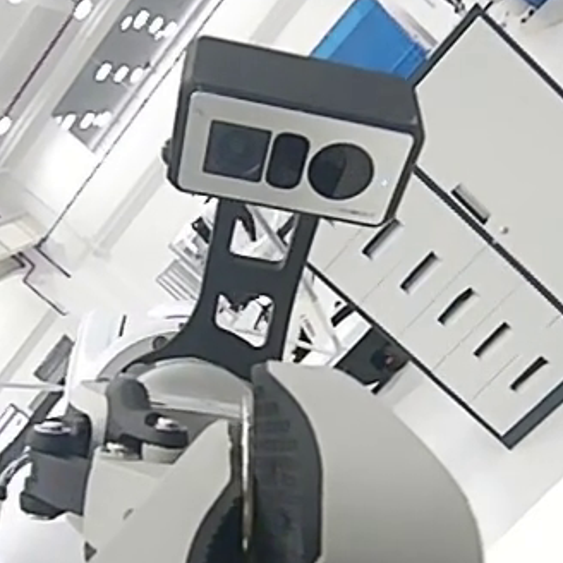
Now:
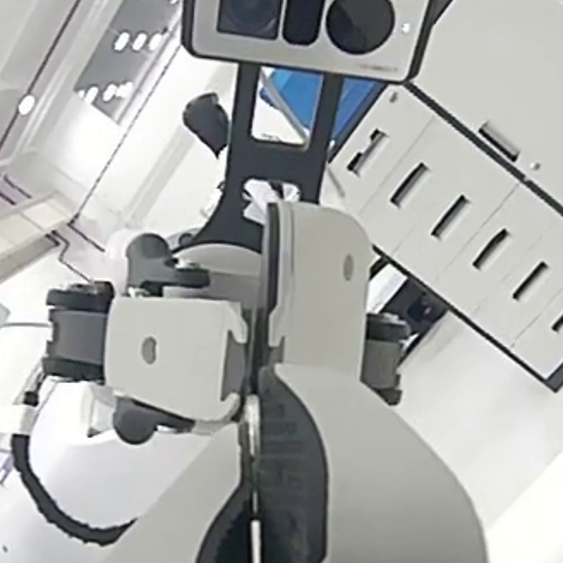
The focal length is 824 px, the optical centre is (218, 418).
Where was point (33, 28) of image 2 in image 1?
[16, 50]
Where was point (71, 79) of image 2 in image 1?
[50, 104]
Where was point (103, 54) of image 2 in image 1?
[84, 82]
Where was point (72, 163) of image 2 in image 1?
[44, 187]
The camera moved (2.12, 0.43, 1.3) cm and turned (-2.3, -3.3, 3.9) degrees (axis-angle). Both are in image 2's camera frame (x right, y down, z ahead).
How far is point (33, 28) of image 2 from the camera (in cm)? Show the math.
In image 1: (16, 50)
Lens distortion: small
Without the rotation = (16, 50) rotated by (2.3, 3.3, -3.9) degrees = (37, 28)
Shift in x = 37 − 33 = 4 px, too small to triangulate
Depth ≈ 564.5 cm
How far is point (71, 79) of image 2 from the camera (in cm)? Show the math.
In image 1: (50, 104)
Lens distortion: small
Without the rotation = (50, 104) rotated by (2.3, 3.3, -3.9) degrees = (75, 80)
Shift in x = 75 − 71 = 4 px, too small to triangulate
Depth ≈ 569.1 cm
